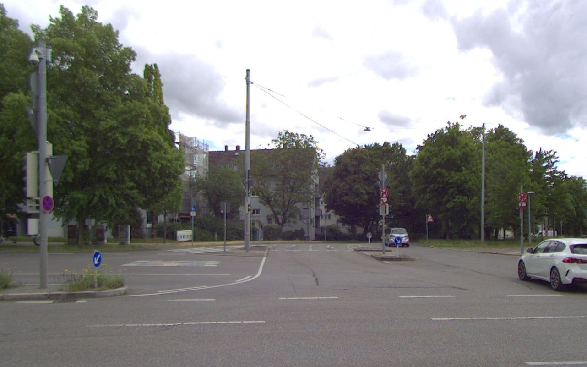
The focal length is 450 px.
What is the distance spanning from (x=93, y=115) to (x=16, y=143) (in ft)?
15.9

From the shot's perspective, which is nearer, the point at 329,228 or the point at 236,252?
the point at 236,252

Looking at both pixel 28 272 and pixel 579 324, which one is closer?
pixel 579 324

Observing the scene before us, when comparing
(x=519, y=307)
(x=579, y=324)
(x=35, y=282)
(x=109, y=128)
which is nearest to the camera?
(x=579, y=324)

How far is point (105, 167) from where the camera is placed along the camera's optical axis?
27.2m

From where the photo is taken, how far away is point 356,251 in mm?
26509

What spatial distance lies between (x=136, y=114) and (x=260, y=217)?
4328 cm

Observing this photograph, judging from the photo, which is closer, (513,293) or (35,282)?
(513,293)

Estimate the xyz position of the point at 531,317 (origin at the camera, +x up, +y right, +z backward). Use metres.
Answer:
(-2.36, 4.38, -8.04)

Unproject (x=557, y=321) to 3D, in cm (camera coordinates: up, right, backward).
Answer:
(-234, 465, -769)

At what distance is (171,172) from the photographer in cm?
2990

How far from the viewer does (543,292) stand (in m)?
11.5

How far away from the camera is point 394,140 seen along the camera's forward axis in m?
65.2

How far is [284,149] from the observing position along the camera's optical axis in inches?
2400

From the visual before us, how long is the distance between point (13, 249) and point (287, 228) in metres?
40.5

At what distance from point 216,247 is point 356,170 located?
103ft

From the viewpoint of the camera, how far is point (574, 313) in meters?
8.45

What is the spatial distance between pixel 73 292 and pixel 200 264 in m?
7.80

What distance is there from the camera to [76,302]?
10.2 meters

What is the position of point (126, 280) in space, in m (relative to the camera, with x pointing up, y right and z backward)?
(-2.81, -5.04, -13.53)

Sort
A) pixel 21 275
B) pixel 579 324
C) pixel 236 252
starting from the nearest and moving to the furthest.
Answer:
pixel 579 324, pixel 21 275, pixel 236 252

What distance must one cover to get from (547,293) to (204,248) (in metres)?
20.1

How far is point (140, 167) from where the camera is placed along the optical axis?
93.7 feet
